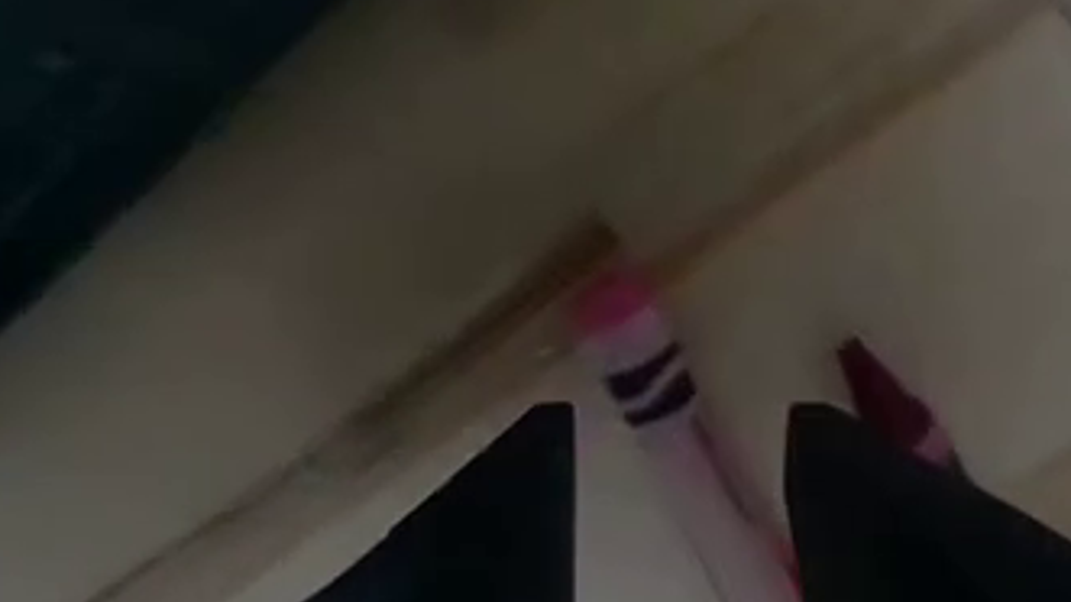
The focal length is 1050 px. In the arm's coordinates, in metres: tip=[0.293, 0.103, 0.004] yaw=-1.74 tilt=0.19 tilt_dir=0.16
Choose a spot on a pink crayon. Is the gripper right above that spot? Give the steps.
Pink crayon: pixel (674, 470)
Where the gripper would land: (694, 422)
Error right in the image ≈ -0.002 m
Error up in the image ≈ -0.005 m
Image right, in the arm's axes = (cos(yaw), sin(yaw)) = (cos(-1.74), sin(-1.74)) = (-0.168, -0.986)
Image up, in the arm's axes = (-sin(yaw), cos(yaw)) = (0.986, -0.168)
Move = error right * image right + error up * image up = -0.002 * (-0.168, -0.986) + (-0.005) * (0.986, -0.168) = (-0.005, 0.003) m
Target = tip + move = (0.293, 0.103) + (-0.005, 0.003) = (0.288, 0.106) m
Distance to move = sqrt((-0.005)^2 + 0.003^2) = 0.006 m
Lined up (within 0.02 m)? 0.006 < 0.02, so yes
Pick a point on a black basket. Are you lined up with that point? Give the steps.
Black basket: pixel (46, 66)
Where the gripper would land: (694, 422)
Error right in the image ≈ -0.072 m
Error up in the image ≈ 0.040 m
Image right, in the arm's axes = (cos(yaw), sin(yaw)) = (cos(-1.74), sin(-1.74)) = (-0.168, -0.986)
Image up, in the arm's axes = (-sin(yaw), cos(yaw)) = (0.986, -0.168)
Move = error right * image right + error up * image up = -0.072 * (-0.168, -0.986) + 0.040 * (0.986, -0.168) = (0.052, 0.064) m
Target = tip + move = (0.293, 0.103) + (0.052, 0.064) = (0.345, 0.167) m
Distance to move = sqrt(0.052^2 + 0.064^2) = 0.082 m
Lined up (within 0.02 m)? 0.082 >= 0.02, so no
